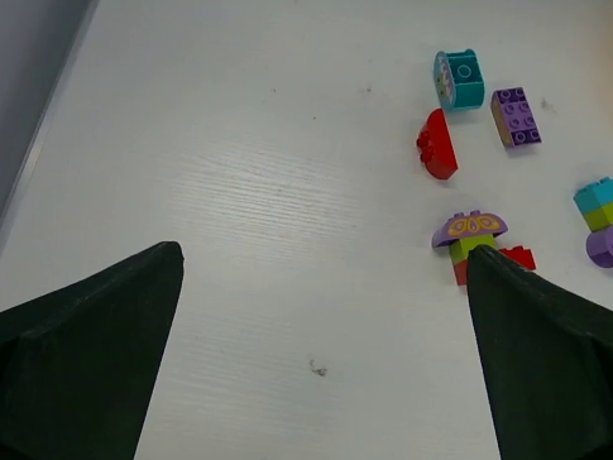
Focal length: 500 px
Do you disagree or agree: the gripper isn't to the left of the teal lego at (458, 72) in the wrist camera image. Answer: disagree
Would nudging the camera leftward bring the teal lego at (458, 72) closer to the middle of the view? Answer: no
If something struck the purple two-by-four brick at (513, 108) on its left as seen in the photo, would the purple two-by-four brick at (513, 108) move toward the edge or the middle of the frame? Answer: the edge
